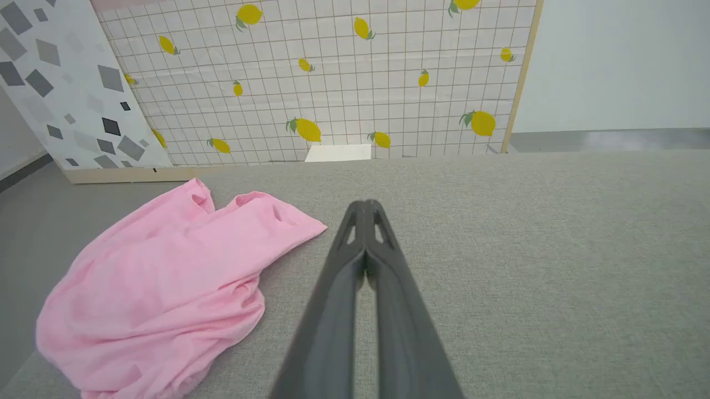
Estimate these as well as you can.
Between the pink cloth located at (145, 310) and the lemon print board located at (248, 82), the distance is 803 mm.
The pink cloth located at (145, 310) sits 202 mm from the camera.
